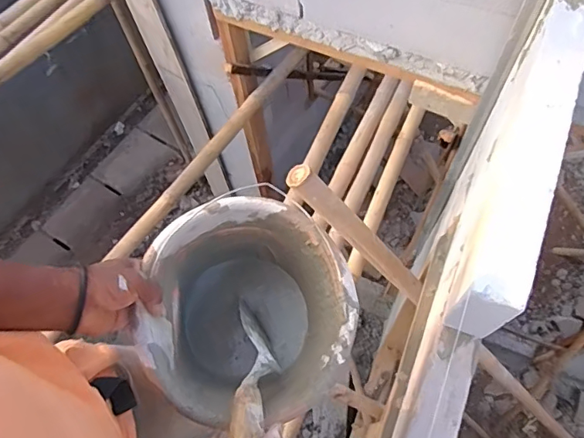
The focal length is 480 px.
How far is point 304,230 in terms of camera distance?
592 millimetres

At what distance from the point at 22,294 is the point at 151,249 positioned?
0.465 ft

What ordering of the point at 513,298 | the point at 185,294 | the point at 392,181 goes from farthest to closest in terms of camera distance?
the point at 392,181 > the point at 185,294 > the point at 513,298

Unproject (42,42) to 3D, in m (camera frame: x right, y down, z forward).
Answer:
(-0.978, -0.690, 1.959)

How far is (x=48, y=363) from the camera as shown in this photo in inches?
17.49

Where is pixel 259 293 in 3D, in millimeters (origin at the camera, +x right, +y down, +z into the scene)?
(-47, 109, 694)

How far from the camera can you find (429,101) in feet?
4.823

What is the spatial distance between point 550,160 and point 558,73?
17.2 centimetres

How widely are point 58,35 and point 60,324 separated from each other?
1858mm

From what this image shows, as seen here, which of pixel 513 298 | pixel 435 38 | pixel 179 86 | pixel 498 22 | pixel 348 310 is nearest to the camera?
pixel 348 310

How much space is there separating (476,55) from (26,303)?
4.063 ft

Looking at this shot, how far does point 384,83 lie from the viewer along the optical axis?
169.5 cm

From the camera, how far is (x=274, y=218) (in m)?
0.596

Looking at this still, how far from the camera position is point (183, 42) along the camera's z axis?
1927 mm

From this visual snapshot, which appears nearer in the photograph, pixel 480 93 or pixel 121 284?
pixel 121 284

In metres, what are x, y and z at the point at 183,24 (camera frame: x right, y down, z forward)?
(-0.401, -0.723, 1.830)

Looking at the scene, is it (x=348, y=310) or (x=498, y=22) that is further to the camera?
(x=498, y=22)

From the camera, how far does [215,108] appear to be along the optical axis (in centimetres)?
220.8

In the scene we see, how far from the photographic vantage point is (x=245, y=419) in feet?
1.584

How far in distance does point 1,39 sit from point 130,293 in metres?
1.945

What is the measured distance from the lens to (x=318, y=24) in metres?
1.476

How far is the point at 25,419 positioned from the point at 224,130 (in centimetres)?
165.1

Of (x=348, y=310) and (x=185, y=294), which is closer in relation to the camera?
(x=348, y=310)
